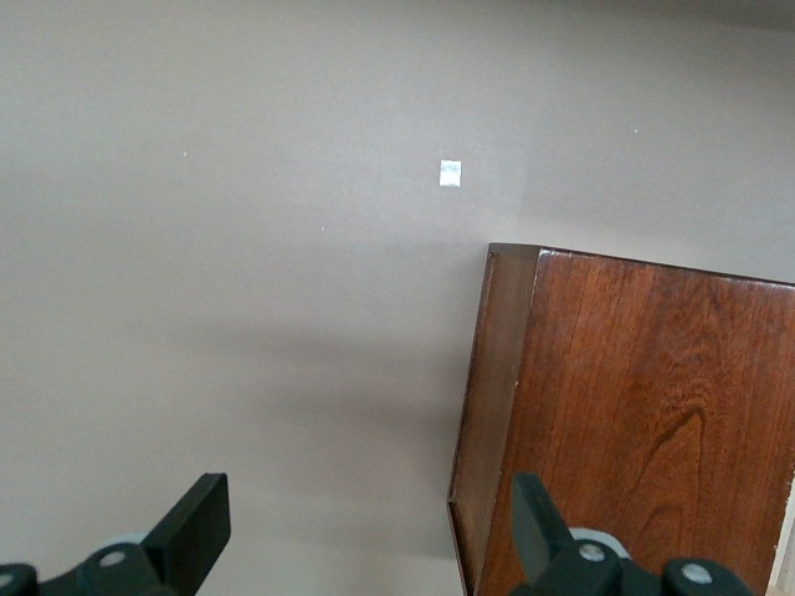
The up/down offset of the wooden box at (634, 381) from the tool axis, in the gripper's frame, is 0.023 meters down.
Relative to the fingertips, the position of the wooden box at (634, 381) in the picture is higher.
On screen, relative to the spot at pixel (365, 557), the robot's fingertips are higher.
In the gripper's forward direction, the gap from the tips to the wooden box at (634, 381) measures 0.231 meters.
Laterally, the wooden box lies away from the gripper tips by 0.202 meters right.
